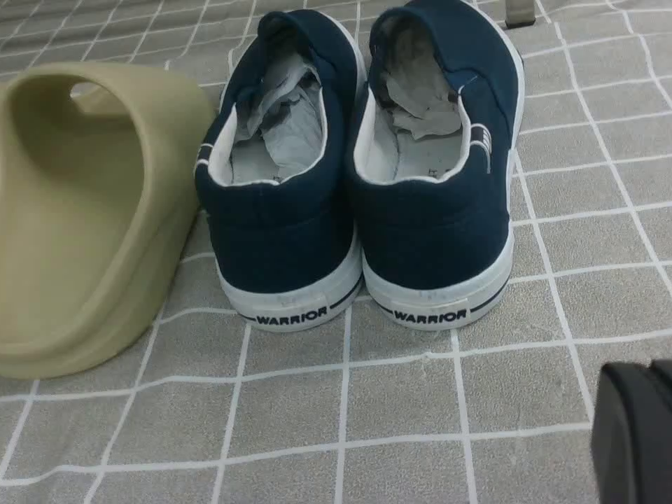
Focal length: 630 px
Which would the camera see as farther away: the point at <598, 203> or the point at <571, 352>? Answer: The point at <598, 203> is the farther one.
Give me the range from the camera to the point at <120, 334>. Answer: It's about 30.8 cm away.
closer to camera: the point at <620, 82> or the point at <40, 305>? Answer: Looks like the point at <40, 305>.
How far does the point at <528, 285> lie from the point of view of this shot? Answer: 29.4 cm, roughly.
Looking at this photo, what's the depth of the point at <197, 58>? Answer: Its depth is about 53.3 cm.
